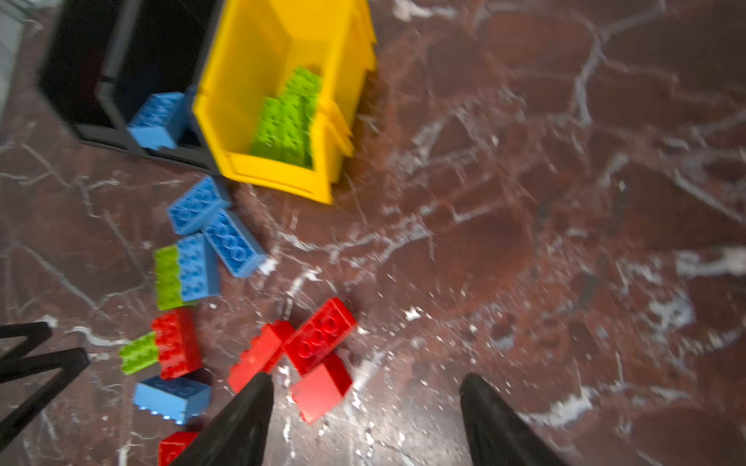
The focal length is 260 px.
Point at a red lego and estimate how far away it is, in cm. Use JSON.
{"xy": [180, 358], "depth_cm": 27.4}
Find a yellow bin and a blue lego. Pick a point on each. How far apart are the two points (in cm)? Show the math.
Yellow bin: at (276, 36), depth: about 27.6 cm
Blue lego: at (177, 399), depth: about 25.5 cm
Gap across the image: about 35.5 cm
Depth gap = 27.6 - 25.5 = 2.1 cm
Straight-line distance = sqrt(gap across the image^2 + depth gap^2) = sqrt(35.5^2 + 2.1^2) = 35.6 cm
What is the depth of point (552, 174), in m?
0.225
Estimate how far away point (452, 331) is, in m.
0.230
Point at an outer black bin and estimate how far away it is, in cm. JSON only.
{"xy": [156, 57], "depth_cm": 28.8}
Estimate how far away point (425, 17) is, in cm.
27.1
